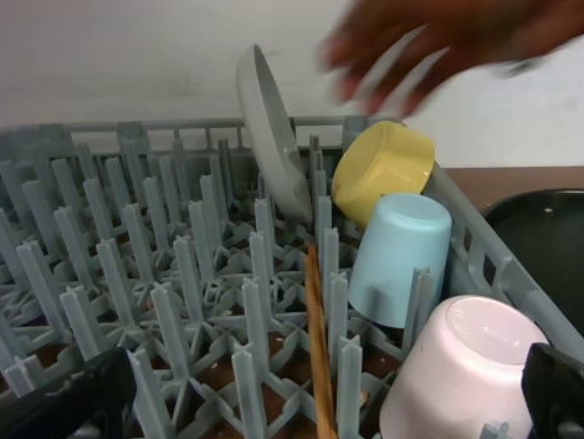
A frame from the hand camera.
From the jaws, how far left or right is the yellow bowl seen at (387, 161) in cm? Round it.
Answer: 5 cm to the right
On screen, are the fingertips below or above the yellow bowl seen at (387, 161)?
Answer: Below
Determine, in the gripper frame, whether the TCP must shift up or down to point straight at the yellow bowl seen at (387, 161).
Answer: Down
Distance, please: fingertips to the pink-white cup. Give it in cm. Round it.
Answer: Approx. 11 cm
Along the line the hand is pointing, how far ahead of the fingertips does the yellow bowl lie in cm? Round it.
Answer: Approx. 29 cm
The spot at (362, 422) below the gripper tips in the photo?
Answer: Yes
